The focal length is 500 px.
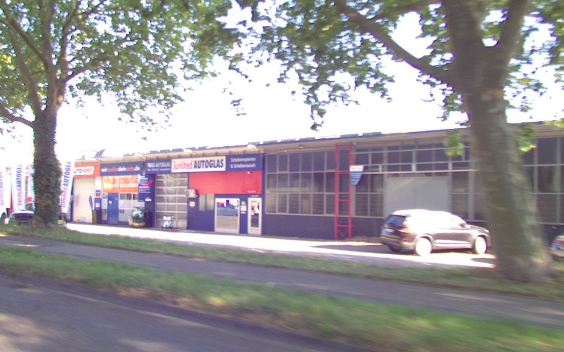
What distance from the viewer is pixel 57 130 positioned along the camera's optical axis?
17.7 m

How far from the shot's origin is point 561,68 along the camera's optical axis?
13287 mm

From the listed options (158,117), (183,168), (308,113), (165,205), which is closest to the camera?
(308,113)

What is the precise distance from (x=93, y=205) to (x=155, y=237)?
27.6 ft

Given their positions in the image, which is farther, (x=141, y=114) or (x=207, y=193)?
(x=207, y=193)

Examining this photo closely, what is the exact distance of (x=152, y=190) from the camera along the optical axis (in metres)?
35.5

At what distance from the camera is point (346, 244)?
87.5ft

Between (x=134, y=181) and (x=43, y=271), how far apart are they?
2722 cm

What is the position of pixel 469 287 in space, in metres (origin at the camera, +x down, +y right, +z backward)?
(1.78, 3.01, -8.55)

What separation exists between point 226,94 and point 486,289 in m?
7.17

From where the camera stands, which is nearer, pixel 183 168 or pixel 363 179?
pixel 363 179

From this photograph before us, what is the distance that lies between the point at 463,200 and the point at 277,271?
614 inches

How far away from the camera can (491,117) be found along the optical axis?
8.97 m

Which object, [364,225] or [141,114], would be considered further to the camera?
[364,225]

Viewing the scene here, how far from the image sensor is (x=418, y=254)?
1979cm

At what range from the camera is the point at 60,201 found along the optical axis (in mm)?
17617

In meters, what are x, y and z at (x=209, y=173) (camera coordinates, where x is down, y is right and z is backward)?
(-0.13, -4.76, -32.13)

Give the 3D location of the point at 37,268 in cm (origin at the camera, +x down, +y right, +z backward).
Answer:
(199, -538, -1045)

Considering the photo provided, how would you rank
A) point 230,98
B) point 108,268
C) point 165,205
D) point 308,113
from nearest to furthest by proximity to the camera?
point 108,268
point 230,98
point 308,113
point 165,205

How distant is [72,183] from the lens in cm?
1920

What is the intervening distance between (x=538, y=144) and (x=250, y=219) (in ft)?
50.4

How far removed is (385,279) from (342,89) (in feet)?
29.3

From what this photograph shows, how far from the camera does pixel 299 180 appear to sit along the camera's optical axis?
28330 mm
